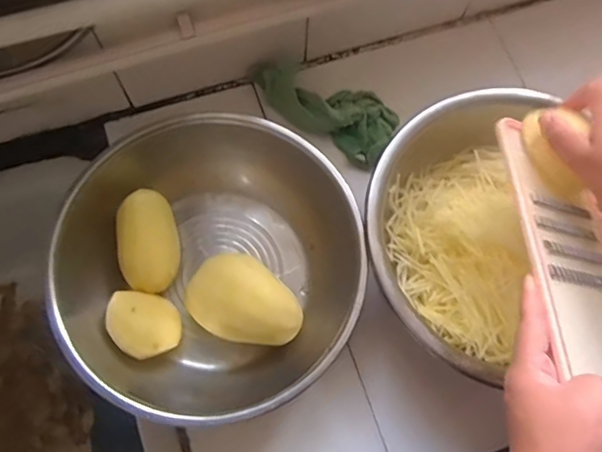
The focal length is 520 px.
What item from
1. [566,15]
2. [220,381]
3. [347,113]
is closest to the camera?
[220,381]

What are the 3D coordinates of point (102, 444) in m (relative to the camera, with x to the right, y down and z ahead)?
(-0.243, 0.268, 0.630)

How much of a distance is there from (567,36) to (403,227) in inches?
13.56

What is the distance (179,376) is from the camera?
1.549 feet

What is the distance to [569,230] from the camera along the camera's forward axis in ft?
1.279

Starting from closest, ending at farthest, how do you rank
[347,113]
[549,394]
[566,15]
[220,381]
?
[549,394] → [220,381] → [347,113] → [566,15]

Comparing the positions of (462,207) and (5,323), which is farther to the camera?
(5,323)

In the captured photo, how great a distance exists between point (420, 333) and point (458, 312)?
0.249 ft

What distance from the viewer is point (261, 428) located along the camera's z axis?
484mm

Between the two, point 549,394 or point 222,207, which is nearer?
point 549,394

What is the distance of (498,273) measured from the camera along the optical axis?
44.7 cm

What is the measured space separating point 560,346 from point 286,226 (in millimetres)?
283

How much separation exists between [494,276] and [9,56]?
17.96 inches

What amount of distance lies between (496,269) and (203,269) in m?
0.258

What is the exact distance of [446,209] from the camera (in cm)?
49.3

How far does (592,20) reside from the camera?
24.48 inches

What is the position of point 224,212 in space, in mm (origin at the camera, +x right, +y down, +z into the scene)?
(-81, -14, 544)

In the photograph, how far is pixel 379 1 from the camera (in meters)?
0.591

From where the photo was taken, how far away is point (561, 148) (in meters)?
0.372

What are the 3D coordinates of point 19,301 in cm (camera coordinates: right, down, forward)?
(-37.6, 10.1, 68.7)

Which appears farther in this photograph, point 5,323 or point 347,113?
point 5,323

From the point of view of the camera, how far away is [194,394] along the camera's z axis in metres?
0.447
